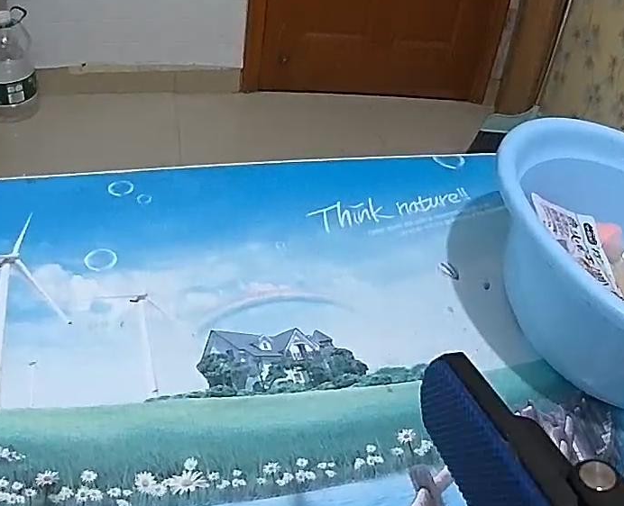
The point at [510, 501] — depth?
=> ~7.8 centimetres.
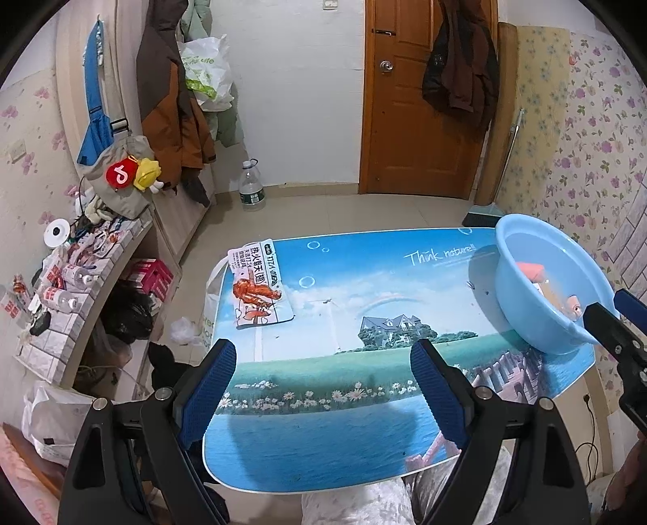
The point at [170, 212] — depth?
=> ~96.5 centimetres.
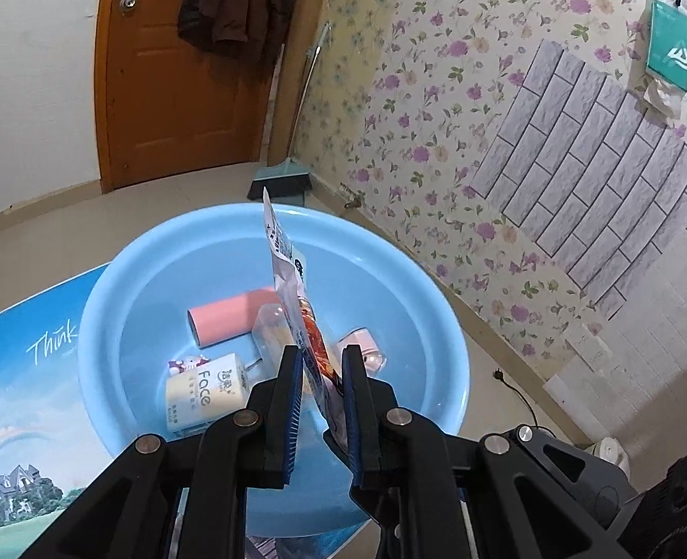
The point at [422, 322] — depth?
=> ~24.3 centimetres.
